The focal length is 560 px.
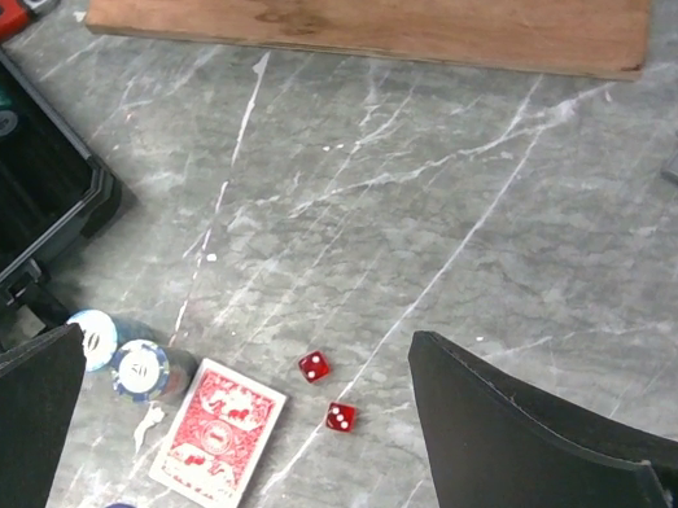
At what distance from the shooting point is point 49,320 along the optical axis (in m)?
0.391

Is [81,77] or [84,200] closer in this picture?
[84,200]

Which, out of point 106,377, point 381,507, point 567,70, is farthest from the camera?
point 567,70

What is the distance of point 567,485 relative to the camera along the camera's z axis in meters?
0.075

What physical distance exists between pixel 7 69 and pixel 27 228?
0.414 feet

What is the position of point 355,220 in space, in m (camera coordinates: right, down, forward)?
(0.011, -0.024, 0.426)

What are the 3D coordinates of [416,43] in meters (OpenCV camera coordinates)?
(0.058, -0.161, 0.445)

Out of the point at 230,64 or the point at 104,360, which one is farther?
the point at 230,64

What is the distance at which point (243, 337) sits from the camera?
0.409 meters

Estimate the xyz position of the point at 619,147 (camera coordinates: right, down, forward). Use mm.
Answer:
(198, -76, 431)

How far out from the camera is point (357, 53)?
45.3cm

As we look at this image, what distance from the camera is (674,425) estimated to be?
387mm

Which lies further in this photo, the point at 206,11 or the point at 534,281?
the point at 206,11

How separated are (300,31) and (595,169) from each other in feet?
0.799

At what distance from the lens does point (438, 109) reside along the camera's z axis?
0.444 metres

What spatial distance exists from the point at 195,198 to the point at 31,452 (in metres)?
0.341

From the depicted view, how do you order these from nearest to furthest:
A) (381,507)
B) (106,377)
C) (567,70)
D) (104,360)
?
(104,360)
(381,507)
(106,377)
(567,70)

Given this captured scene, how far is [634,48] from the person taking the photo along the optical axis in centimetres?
43.5

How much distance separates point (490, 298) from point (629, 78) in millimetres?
191

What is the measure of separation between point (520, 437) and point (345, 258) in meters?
0.334

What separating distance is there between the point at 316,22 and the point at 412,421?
312 mm

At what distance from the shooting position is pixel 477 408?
105 mm

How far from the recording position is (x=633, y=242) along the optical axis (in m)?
0.415
